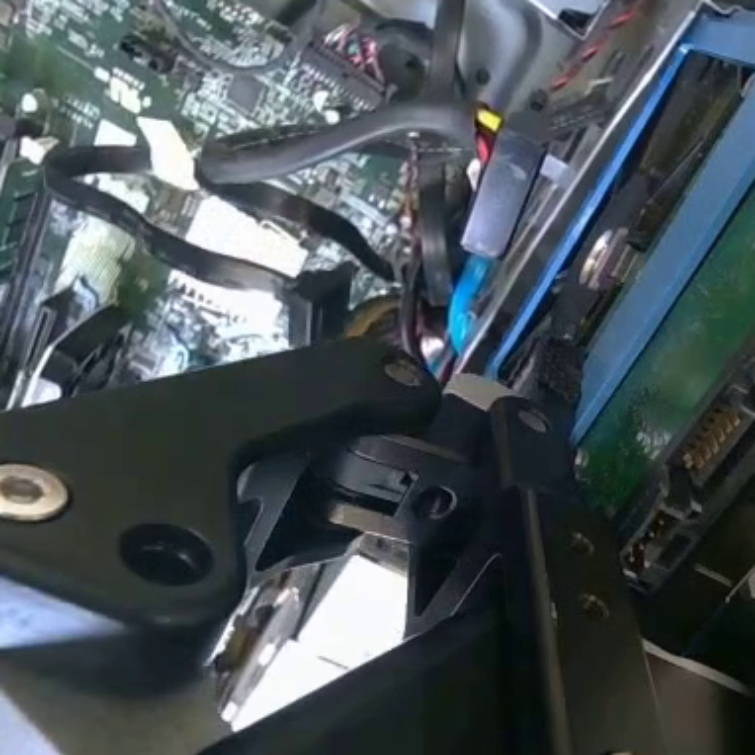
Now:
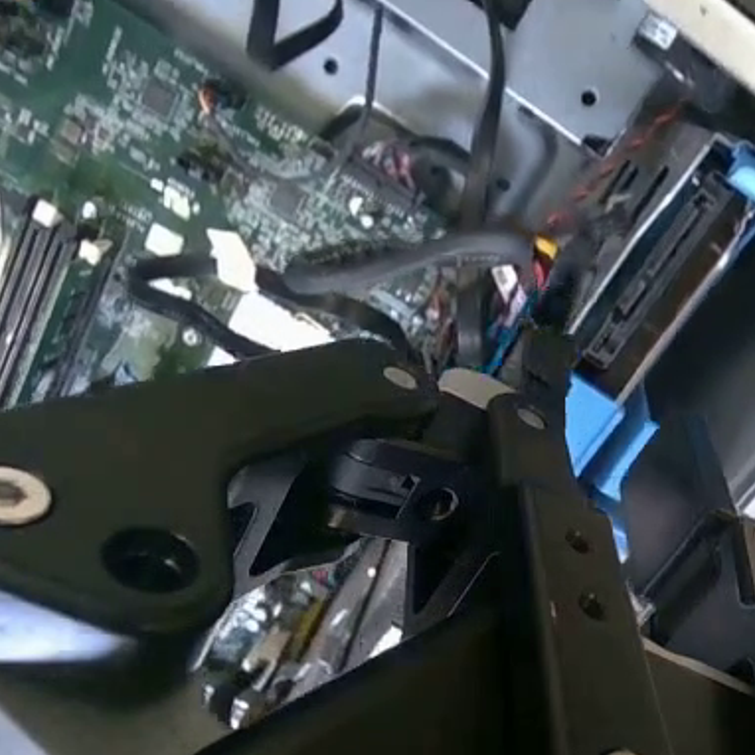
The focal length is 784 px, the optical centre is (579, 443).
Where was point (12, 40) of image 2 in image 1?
out of view
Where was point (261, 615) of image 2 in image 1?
hidden
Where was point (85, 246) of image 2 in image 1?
[27, 143]
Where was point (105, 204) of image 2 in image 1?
[47, 97]
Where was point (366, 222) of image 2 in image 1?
[332, 118]
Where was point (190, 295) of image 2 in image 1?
[147, 201]
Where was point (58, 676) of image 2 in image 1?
on the gripper
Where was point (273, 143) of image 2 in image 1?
[226, 26]
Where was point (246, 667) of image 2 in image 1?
hidden
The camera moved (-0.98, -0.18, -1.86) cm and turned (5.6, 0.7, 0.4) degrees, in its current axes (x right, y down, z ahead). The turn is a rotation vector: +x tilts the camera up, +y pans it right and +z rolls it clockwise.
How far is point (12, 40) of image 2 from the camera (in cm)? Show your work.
In image 1: out of view, so can't triangulate
Depth by eye ≈ 29.0 cm
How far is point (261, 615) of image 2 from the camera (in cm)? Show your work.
In image 1: hidden, so can't triangulate
Depth by eye ≈ 40.8 cm
